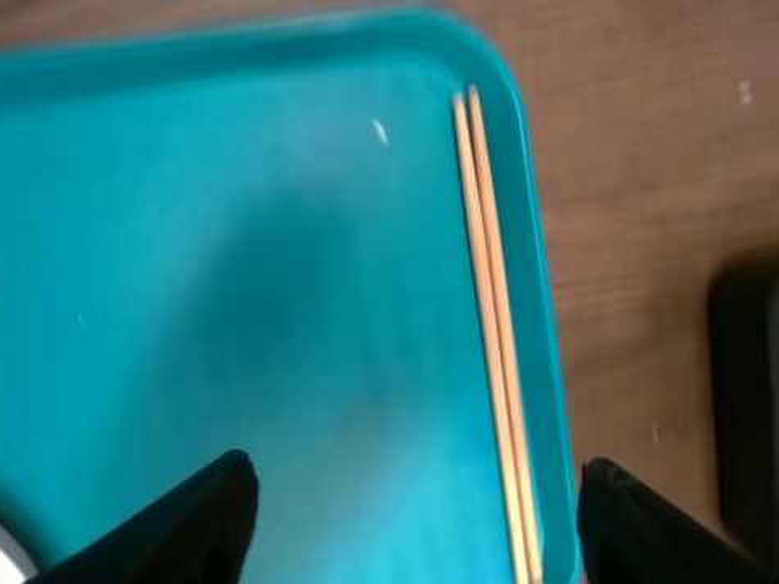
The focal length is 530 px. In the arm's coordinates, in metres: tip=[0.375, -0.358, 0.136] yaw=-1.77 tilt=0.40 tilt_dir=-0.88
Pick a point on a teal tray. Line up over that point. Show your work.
Teal tray: at (193, 180)
Spot straight below the gripper: (336, 324)
Error right in the image ≈ -0.054 m
Error up in the image ≈ 0.059 m
Image right, in the arm's axes = (cos(yaw), sin(yaw)) = (cos(-1.77), sin(-1.77)) = (-0.198, -0.980)
Image up, in the arm's axes = (-sin(yaw), cos(yaw)) = (0.980, -0.198)
Move = error right · image right + error up · image up = -0.054 · (-0.198, -0.980) + 0.059 · (0.980, -0.198) = (0.069, 0.041) m
New position = tip + move = (0.375, -0.358) + (0.069, 0.041) = (0.444, -0.317) m
Length of the move = √(0.069² + 0.041²) = 0.080 m
Lined up before moving (within 0.02 m)? 0.080 ≥ 0.02, so no
